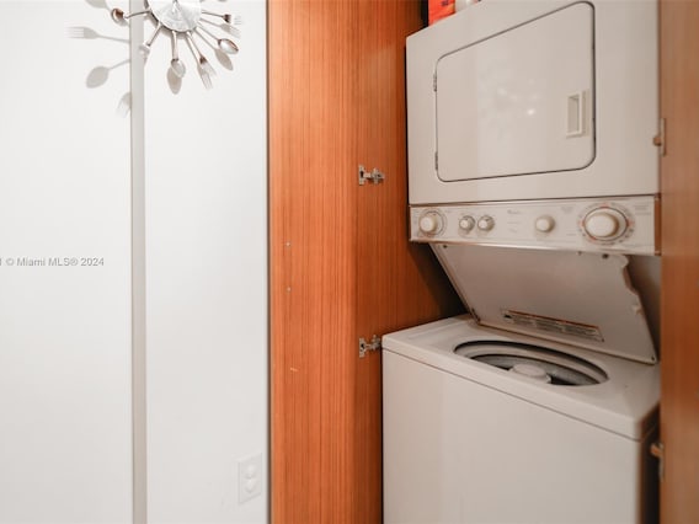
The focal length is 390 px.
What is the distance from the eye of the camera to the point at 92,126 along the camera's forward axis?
3.75 ft

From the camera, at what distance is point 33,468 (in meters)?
1.11

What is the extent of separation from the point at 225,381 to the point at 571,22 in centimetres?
162

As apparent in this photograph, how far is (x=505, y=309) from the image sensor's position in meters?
1.76

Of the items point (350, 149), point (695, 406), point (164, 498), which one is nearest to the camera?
point (695, 406)

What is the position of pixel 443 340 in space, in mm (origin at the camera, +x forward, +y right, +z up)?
(1690, 399, -333)

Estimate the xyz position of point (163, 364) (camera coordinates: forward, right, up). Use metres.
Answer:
(1.25, -0.60, -0.33)

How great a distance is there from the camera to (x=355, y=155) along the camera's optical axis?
5.32 feet

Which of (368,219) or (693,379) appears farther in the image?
(368,219)

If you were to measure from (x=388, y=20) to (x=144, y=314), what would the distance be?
155 cm

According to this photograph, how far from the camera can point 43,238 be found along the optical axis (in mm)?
1093

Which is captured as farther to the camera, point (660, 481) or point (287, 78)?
point (287, 78)

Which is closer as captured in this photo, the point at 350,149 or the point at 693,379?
the point at 693,379

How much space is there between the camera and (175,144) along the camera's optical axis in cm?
125

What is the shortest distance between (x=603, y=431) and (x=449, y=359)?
1.60 feet

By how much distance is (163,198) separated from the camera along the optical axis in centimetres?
123

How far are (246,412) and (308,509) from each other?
50cm

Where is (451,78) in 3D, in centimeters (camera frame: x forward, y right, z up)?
(155, 39, 72)

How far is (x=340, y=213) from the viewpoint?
1.60 m

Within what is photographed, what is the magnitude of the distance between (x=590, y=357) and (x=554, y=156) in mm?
771

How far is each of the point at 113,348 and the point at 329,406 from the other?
82 centimetres

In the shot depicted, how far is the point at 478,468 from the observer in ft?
4.39

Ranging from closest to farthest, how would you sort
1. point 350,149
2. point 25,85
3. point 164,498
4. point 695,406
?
point 695,406 → point 25,85 → point 164,498 → point 350,149
